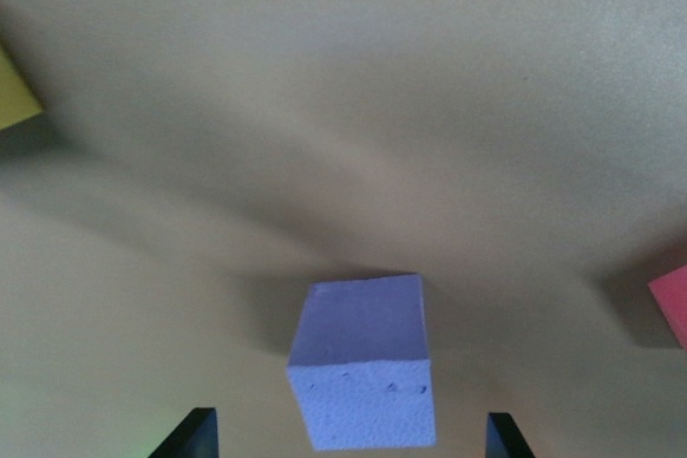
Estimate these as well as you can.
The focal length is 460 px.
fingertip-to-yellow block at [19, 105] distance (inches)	7.4
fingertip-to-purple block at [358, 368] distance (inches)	1.3
